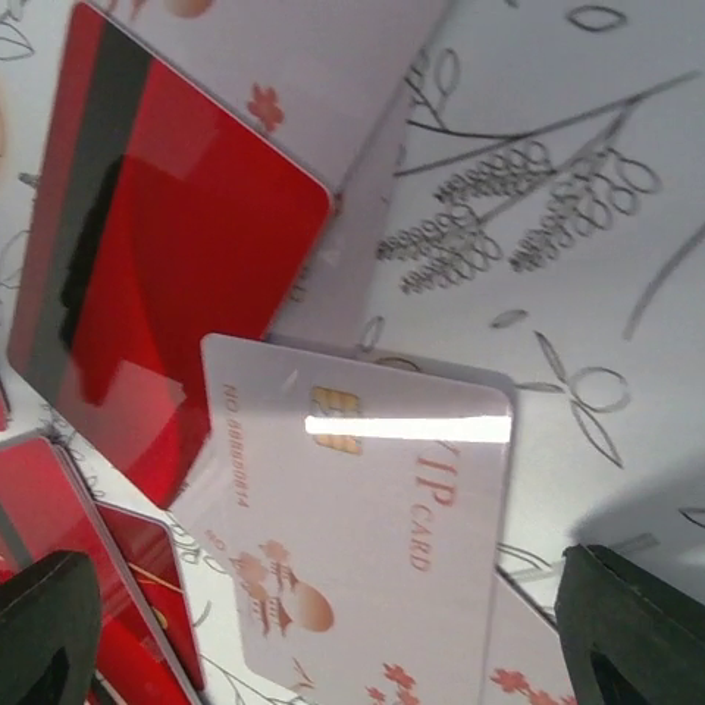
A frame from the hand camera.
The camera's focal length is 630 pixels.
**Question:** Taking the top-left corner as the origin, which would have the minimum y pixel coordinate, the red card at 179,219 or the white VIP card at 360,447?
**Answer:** The red card

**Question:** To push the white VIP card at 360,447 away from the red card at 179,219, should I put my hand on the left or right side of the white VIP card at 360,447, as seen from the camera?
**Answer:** Left

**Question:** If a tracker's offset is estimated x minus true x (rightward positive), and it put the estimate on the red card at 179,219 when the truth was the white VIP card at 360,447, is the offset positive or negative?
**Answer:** Negative

